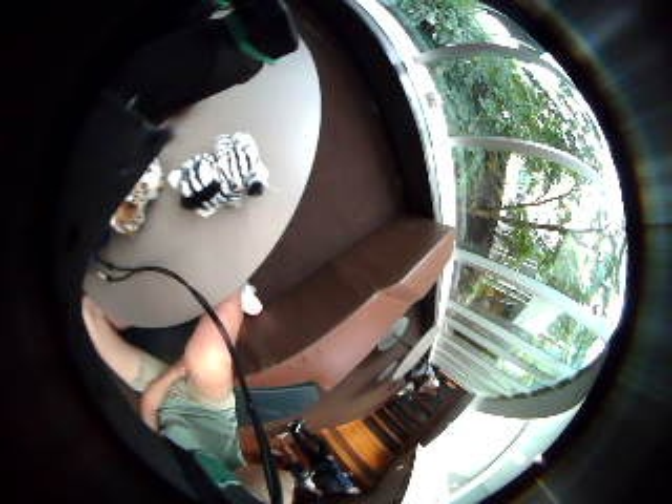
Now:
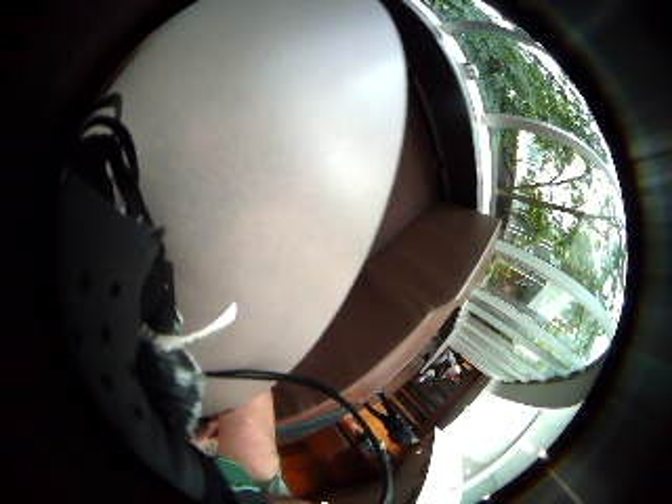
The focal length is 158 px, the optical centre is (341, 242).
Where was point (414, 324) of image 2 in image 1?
[361, 299]
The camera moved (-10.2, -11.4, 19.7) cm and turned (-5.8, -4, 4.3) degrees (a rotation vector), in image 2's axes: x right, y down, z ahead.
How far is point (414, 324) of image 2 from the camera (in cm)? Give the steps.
Match in image 1: (361, 299)
Lens distortion: too large to triangulate
Estimated depth ≈ 47.8 cm
